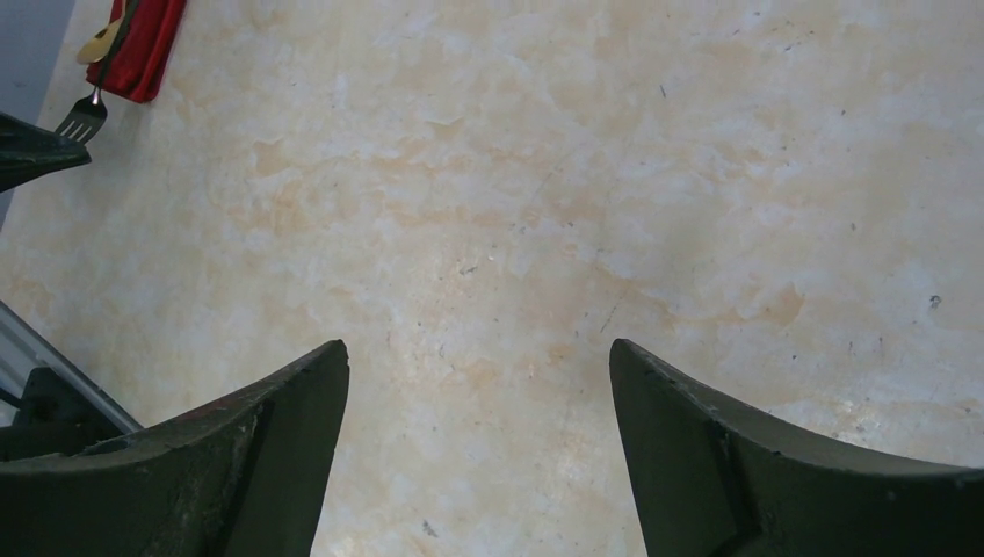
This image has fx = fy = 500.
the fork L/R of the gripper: Left.
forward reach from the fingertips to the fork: 28.2 cm.
